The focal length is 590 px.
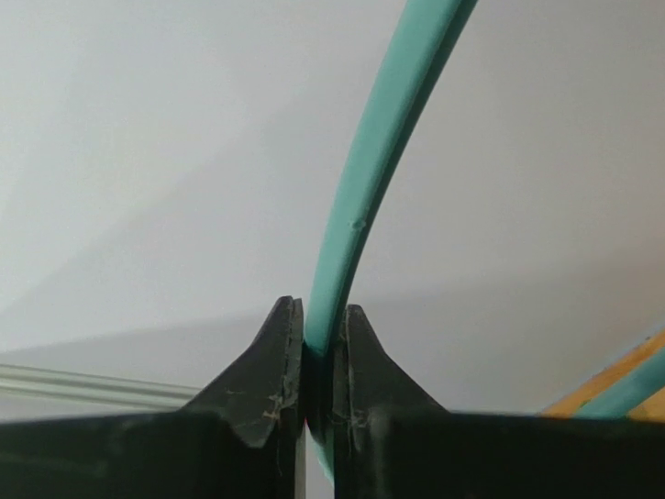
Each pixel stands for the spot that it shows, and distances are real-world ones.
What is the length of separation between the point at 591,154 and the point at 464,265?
18.4 centimetres

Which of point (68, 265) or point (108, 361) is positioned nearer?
point (68, 265)

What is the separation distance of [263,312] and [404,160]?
29.5 cm

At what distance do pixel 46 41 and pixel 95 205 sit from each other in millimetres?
180

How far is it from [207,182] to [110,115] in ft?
0.346

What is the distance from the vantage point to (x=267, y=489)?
0.159 ft

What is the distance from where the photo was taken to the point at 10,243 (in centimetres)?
63.4

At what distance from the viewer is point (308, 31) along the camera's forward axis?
434 millimetres

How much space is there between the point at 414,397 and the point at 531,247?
1.868ft

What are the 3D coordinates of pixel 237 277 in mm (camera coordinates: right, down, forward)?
(-109, 32, 674)

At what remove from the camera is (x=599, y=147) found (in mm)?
510

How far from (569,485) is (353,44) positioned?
1.446 ft

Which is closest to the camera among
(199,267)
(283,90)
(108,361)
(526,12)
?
(526,12)

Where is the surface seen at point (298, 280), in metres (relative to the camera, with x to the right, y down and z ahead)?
(-0.039, 0.035, 0.675)

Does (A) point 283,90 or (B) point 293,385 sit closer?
(B) point 293,385

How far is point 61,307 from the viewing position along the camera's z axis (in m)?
0.730

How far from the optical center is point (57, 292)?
2.312 feet

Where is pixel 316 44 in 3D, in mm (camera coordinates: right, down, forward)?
(-12, -154, 442)

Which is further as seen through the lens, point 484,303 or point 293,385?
point 484,303

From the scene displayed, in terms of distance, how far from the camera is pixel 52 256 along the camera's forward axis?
0.650 metres

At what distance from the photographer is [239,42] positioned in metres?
0.443

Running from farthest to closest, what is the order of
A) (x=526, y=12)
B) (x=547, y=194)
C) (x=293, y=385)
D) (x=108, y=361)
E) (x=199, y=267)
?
1. (x=108, y=361)
2. (x=199, y=267)
3. (x=547, y=194)
4. (x=526, y=12)
5. (x=293, y=385)

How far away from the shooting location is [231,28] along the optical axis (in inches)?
17.07
